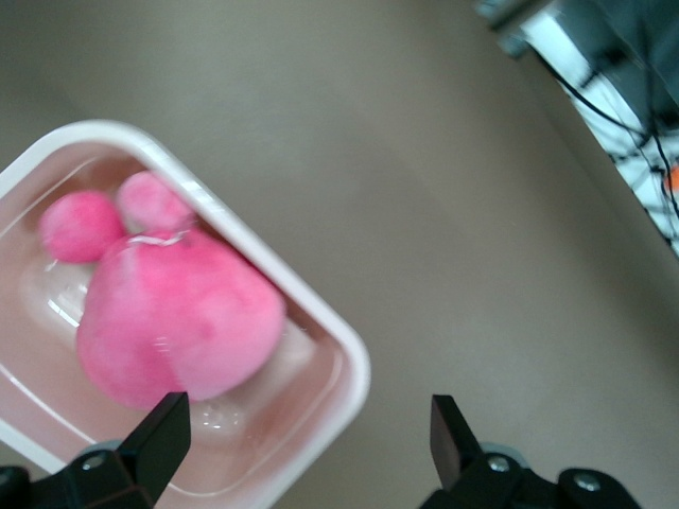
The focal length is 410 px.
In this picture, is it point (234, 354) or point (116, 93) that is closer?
point (234, 354)

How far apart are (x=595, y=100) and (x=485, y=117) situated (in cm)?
17.0

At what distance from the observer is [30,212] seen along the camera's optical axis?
36.5 cm

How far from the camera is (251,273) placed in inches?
14.03

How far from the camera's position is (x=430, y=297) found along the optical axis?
52.5 cm

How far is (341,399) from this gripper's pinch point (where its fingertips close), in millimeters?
210

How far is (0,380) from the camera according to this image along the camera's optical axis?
33.5 cm

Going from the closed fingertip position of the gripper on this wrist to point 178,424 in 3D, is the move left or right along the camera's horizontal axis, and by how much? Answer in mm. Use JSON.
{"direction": "left", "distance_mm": 45}

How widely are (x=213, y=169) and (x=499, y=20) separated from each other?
39.8 cm

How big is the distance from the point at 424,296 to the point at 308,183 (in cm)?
20.3

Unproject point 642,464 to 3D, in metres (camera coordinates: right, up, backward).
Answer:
(0.467, -0.325, -0.633)

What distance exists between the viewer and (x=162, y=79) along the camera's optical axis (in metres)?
0.430

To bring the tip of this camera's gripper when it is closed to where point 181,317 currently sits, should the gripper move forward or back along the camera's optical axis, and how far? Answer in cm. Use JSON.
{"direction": "forward", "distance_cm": 16.0}

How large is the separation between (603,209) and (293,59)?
464mm

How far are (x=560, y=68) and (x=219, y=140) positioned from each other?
44.8 centimetres

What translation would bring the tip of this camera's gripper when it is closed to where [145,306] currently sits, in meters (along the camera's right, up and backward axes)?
(-0.141, 0.020, -0.151)

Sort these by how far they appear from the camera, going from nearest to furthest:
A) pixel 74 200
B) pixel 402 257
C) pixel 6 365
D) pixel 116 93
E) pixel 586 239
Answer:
pixel 74 200 < pixel 6 365 < pixel 116 93 < pixel 402 257 < pixel 586 239

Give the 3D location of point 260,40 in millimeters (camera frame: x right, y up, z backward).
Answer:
(-90, 237, -449)

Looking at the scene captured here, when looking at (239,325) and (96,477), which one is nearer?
(96,477)

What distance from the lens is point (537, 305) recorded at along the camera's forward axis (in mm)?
563

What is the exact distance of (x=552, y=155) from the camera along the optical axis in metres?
0.546

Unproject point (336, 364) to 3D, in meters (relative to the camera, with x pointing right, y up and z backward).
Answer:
(-0.005, -0.107, -0.406)

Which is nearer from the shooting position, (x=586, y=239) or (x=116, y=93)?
(x=116, y=93)

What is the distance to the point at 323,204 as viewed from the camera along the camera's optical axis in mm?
482

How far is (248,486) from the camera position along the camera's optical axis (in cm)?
36.6

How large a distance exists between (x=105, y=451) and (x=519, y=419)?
1.915 feet

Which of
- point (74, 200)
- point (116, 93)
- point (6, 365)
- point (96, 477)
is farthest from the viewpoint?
point (116, 93)
